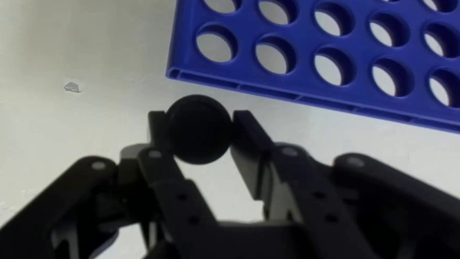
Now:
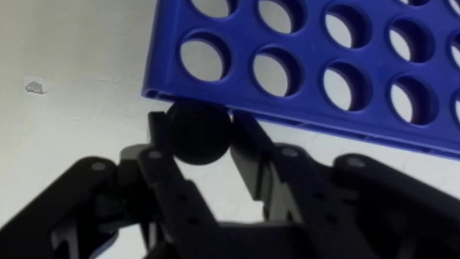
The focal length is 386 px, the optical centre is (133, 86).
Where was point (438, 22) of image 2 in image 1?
[412, 14]
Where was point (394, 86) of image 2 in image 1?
[376, 67]
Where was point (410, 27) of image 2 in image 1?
[389, 20]
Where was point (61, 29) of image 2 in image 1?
[94, 38]
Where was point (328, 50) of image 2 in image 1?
[318, 37]
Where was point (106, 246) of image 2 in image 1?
on the gripper
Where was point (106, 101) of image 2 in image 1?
[133, 99]
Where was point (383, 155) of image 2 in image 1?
[388, 148]
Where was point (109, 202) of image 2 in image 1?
on the gripper
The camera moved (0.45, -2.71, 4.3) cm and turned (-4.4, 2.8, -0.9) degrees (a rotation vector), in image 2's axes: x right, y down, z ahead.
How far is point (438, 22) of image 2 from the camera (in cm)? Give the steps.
Same point in image 1: (412, 14)
Lens distortion: small
With the camera's turn undone = (412, 14) rotated by (4.4, -2.8, 0.9) degrees = (390, -10)
Shift in x = 390 - 438 = -48 px
Pixels from centre = 390 - 133 = 257 px
Depth = (focal length * move right - pixels from centre * move ahead) / shift = (386 * 0.45 - 257 * 4.3) / (-48) = (173.7 - 1105.1) / (-48) = -931.4 / (-48) = 19.4 cm
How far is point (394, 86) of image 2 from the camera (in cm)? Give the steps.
Same point in image 1: (376, 67)
Lens distortion: small
With the camera's turn undone = (376, 67) rotated by (4.4, -2.8, 0.9) degrees = (352, 42)
Shift in y = 42 - 86 = -44 px
Pixels from centre = 42 - 86 = -44 px
Depth = (focal length * move down - pixels from centre * move ahead) / shift = (386 * (-2.71) - (-44) * 4.3) / (-44) = (-1046.06 - (-189.2)) / (-44) = -856.86 / (-44) = 19.5 cm
